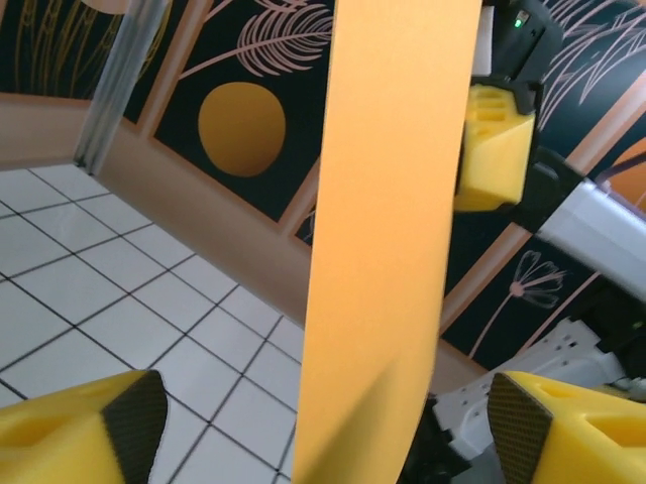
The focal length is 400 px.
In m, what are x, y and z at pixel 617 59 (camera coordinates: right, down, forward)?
(0.458, -0.285, 0.612)

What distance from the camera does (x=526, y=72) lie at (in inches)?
10.55

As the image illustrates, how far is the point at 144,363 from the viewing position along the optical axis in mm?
492

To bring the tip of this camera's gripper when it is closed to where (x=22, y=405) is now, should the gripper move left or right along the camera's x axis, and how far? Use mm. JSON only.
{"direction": "left", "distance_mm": 56}

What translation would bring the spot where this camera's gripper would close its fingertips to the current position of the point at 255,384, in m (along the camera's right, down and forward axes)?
(-0.095, 0.166, 0.475)

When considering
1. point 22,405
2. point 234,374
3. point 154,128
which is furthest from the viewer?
point 154,128

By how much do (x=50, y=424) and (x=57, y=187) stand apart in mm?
743

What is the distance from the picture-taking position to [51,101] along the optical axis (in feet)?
2.263

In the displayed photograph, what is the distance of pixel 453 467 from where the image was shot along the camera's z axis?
0.443 m

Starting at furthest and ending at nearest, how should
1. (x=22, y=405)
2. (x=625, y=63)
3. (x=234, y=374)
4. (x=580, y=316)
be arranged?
(x=625, y=63), (x=234, y=374), (x=580, y=316), (x=22, y=405)

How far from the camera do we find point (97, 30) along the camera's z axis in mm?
682

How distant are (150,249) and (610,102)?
2.596 ft

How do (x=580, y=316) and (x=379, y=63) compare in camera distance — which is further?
(x=580, y=316)

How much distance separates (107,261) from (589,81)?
0.802 meters

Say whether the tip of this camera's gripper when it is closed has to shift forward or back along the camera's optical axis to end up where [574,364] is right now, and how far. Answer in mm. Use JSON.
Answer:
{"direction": "forward", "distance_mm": 311}

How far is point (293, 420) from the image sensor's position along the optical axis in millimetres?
553

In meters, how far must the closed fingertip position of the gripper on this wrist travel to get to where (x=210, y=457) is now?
0.420

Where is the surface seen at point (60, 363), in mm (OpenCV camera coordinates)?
(-284, 130, 430)

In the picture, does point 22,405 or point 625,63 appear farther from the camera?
point 625,63

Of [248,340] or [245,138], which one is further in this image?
[245,138]

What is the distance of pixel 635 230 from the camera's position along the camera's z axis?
12.87 inches

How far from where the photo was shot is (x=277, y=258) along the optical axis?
0.819 metres

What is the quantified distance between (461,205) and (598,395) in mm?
106

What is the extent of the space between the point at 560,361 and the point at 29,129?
865 mm

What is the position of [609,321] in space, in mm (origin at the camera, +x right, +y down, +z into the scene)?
(297, 79, 408)

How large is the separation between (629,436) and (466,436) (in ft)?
1.388

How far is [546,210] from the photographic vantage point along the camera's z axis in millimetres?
302
